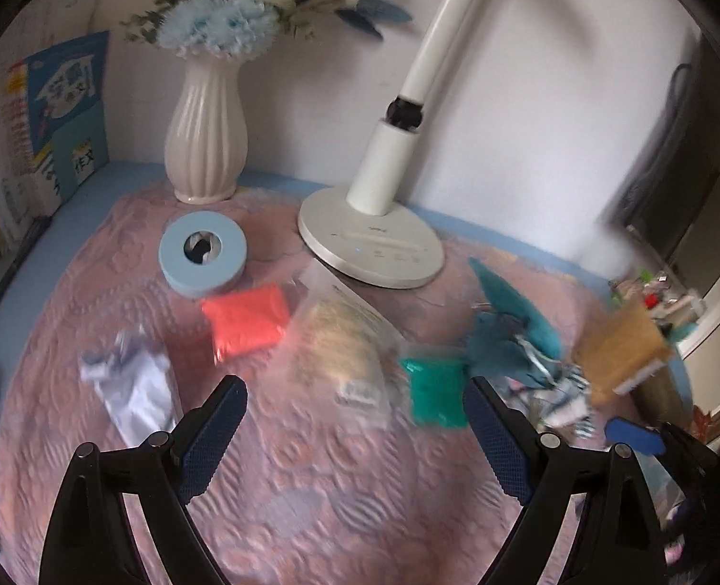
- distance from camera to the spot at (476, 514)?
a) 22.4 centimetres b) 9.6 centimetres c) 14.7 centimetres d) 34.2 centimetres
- c
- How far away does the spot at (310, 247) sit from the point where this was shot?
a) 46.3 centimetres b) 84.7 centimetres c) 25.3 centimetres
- c
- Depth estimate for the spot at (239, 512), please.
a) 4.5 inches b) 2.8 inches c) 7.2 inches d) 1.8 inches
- a
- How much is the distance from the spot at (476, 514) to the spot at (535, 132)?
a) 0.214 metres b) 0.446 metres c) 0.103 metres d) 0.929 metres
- b
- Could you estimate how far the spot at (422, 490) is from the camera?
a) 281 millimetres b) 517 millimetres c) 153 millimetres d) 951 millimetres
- c
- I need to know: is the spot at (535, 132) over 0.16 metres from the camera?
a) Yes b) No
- a
